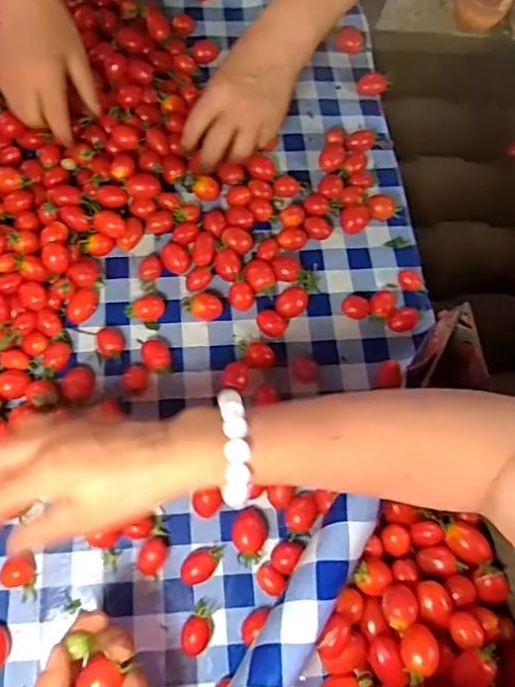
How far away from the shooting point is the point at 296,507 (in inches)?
19.21

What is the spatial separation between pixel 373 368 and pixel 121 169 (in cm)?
31.1

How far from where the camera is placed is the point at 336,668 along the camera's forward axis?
0.422 m

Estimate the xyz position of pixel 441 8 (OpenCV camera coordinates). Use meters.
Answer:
(0.247, -0.454, 0.765)

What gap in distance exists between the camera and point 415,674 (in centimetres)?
40.2

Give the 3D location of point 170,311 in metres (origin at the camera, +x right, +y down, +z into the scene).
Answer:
(-0.086, -0.032, 0.547)

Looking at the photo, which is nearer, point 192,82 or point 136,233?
point 136,233

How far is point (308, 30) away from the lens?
1.663 ft

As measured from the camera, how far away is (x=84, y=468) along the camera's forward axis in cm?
34.9

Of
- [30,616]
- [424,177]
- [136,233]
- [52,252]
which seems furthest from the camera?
[424,177]

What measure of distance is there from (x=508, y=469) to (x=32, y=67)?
500 millimetres

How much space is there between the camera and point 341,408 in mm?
358

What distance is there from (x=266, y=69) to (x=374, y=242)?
0.668ft

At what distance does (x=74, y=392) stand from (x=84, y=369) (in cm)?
2.4

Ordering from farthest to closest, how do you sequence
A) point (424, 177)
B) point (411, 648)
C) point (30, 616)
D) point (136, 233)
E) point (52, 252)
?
point (424, 177)
point (136, 233)
point (52, 252)
point (30, 616)
point (411, 648)

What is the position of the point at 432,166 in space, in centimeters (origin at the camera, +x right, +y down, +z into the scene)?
(21.2, -21.9, 70.6)

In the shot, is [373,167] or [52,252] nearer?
[52,252]

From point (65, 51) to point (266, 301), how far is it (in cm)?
30.7

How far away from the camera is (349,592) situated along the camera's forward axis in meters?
0.436

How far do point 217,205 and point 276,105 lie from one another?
4.59 inches

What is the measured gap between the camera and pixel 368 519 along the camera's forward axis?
16.50 inches

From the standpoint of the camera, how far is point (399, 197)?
0.621 metres
